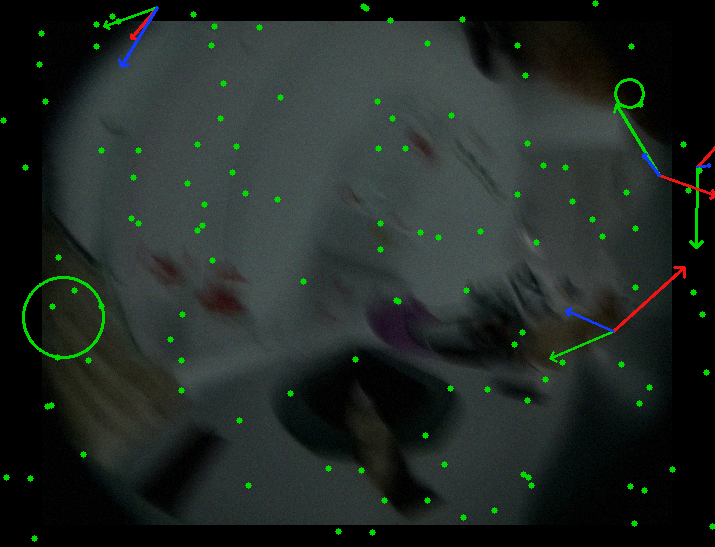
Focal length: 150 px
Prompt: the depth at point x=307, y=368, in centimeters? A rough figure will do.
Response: I'd say 7 centimetres.

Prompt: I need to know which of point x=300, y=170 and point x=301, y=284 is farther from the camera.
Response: point x=300, y=170

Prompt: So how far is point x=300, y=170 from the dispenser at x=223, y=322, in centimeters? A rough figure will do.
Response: roughly 56 centimetres

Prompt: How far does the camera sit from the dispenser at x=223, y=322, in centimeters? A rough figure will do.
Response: The depth is 32 centimetres.

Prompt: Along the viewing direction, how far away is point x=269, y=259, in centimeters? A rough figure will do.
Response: 54 centimetres.

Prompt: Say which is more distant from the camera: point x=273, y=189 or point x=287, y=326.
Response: point x=273, y=189

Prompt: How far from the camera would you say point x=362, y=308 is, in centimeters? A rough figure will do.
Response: It's 43 centimetres away.

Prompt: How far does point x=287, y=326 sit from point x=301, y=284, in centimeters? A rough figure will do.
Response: Estimated: 13 centimetres.

